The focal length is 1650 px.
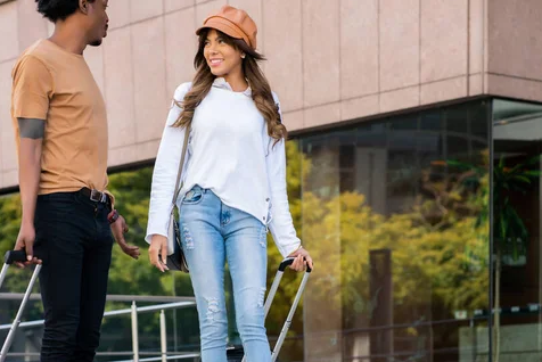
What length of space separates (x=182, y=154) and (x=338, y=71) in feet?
29.0

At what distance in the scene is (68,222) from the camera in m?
6.90

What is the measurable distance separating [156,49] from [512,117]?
5454 mm

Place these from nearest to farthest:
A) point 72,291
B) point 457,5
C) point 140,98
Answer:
point 72,291
point 457,5
point 140,98

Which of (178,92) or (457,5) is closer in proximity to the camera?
(178,92)

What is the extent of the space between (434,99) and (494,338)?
2393 mm

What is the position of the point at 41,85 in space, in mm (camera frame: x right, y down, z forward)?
(-967, -401, 6934)

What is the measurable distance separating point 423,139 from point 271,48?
2103 millimetres

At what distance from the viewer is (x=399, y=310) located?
16.3 meters

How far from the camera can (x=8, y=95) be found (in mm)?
21660

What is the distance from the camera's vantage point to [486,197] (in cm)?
1528

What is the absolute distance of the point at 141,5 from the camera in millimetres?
19094

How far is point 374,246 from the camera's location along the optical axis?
16518 millimetres

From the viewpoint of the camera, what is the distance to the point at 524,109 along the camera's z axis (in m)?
14.8

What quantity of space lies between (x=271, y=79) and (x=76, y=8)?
9651 millimetres

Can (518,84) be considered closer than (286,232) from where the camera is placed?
No

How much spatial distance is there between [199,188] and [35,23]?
1418 cm

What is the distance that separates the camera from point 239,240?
23.3 feet

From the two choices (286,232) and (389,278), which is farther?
(389,278)

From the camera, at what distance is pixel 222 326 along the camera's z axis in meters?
7.00

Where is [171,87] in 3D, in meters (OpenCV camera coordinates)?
(-1.13, -1.06, 18.60)

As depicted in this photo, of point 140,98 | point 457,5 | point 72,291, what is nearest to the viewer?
point 72,291

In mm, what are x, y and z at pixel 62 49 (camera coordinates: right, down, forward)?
(-915, -576, 7210)
